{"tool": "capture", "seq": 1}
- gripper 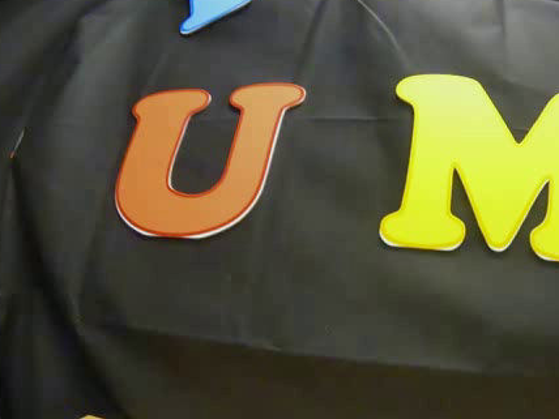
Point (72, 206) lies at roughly 63 centimetres from the camera.
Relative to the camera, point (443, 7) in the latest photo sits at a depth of 58 centimetres.
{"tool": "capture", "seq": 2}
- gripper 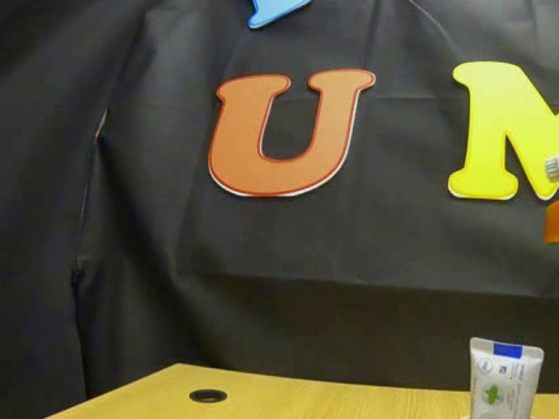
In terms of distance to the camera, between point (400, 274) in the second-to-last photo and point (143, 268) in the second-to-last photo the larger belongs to point (143, 268) in the second-to-last photo.
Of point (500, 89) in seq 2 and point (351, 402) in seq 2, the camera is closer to point (351, 402) in seq 2.
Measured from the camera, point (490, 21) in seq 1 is 54 centimetres away.
